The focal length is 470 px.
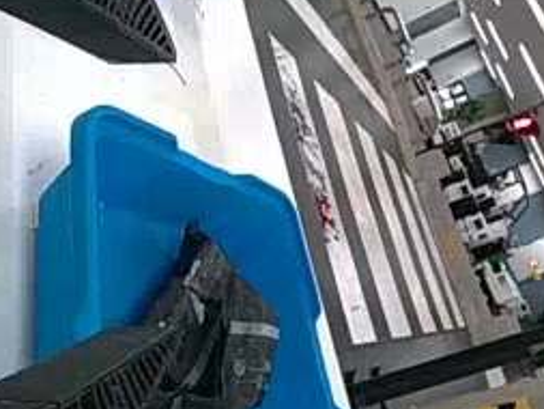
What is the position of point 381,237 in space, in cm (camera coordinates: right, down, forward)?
(94.1, 28.5, 390.3)

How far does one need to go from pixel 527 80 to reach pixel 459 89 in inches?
43.50

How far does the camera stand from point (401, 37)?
24.409ft

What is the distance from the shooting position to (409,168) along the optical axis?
22.167 feet

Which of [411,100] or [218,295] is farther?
[411,100]

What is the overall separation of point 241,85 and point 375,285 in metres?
2.819

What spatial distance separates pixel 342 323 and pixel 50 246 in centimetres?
243.8

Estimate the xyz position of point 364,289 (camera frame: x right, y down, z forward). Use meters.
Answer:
(0.623, 0.567, 3.078)

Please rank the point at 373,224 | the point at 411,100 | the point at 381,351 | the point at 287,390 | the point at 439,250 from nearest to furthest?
1. the point at 287,390
2. the point at 381,351
3. the point at 373,224
4. the point at 439,250
5. the point at 411,100

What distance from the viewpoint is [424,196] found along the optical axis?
22.725ft

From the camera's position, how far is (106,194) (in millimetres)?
344

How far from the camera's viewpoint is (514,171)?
8135mm

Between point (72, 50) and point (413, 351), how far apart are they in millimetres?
3620

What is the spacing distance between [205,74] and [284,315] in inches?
12.45

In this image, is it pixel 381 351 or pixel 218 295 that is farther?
pixel 381 351

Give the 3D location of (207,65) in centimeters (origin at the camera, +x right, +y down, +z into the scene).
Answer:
(-7.8, -17.3, 59.7)

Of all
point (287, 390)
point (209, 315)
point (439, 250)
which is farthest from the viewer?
point (439, 250)

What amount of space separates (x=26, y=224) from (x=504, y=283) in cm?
962.5

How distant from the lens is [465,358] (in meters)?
1.463

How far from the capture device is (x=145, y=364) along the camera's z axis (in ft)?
0.504

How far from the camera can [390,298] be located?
3.461m

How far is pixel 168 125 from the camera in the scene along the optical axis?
18.75 inches

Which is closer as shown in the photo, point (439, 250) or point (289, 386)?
point (289, 386)
